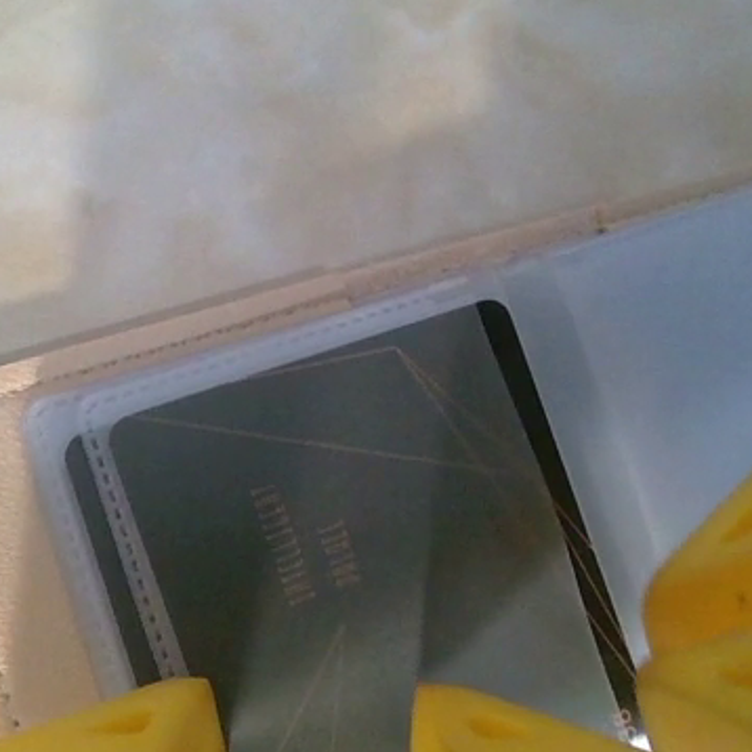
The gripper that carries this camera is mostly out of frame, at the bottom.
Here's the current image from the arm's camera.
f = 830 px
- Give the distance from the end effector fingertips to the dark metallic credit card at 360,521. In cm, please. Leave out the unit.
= 2.6
